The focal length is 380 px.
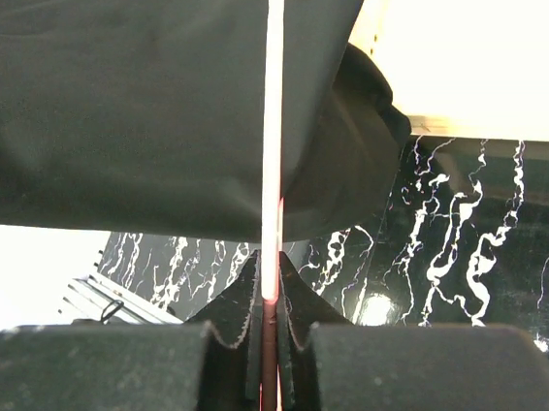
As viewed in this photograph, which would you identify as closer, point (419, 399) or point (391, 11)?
point (419, 399)

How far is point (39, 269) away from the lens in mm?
809

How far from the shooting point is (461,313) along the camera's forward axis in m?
0.389

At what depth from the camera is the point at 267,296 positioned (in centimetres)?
9.5

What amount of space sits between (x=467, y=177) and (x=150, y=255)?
55.1 cm

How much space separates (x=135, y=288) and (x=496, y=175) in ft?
2.031

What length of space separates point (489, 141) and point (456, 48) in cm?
13.5

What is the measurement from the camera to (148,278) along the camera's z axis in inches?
27.58

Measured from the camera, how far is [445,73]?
473mm

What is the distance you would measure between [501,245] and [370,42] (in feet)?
1.028

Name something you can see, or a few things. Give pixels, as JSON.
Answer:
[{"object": "black cloth", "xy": [134, 108]}]

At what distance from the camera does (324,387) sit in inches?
1.22

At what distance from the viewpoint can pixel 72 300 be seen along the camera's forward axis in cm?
82.9

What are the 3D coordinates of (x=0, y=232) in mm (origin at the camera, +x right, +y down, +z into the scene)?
(-543, 53, 741)

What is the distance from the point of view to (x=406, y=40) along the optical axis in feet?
1.705

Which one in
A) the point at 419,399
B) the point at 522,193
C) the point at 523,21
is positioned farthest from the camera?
the point at 523,21

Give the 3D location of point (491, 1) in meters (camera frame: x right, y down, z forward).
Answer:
(0.267, -0.252, 0.466)

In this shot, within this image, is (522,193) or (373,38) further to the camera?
(373,38)
